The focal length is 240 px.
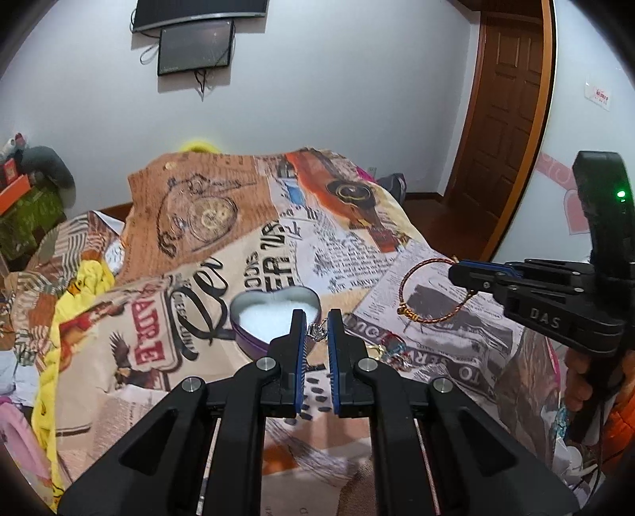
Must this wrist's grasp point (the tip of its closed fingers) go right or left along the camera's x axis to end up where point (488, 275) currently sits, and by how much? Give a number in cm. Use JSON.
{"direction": "right", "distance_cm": 11.9}

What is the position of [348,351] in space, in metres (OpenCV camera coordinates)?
(0.012, 0.037, 0.088)

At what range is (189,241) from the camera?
0.502 metres

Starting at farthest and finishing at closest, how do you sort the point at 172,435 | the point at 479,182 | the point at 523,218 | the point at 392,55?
the point at 479,182 > the point at 392,55 > the point at 523,218 > the point at 172,435

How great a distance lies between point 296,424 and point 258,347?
0.265 feet

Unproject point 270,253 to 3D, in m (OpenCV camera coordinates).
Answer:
(-0.072, -0.003, 0.360)

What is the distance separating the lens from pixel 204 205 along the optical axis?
0.556 m

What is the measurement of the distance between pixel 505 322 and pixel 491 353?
81 mm

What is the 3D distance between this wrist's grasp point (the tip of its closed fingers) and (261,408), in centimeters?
7.0

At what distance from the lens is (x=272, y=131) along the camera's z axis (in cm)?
131.5

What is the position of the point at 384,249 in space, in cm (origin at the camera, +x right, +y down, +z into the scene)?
(11.6, -1.1, 41.5)

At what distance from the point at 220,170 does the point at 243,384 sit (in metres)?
0.655

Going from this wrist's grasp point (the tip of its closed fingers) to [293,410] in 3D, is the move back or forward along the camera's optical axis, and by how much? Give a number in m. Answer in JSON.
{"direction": "back", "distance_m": 0.064}

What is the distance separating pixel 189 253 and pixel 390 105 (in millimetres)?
1629

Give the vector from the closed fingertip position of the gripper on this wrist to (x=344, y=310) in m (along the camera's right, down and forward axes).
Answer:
(0.033, 0.034, 0.169)

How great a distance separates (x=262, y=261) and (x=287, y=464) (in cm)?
26.7

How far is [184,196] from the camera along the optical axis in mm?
530

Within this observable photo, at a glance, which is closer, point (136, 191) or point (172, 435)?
point (172, 435)

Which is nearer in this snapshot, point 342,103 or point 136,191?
point 136,191

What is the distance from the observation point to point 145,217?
19.74 inches

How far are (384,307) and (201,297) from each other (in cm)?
24.7

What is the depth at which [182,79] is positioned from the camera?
0.897m

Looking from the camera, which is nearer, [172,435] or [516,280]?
[172,435]

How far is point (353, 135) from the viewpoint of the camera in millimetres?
1513

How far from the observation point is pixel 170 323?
0.250 metres

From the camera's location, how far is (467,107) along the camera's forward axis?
1518mm

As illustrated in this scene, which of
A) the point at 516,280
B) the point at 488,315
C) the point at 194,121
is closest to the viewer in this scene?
the point at 516,280
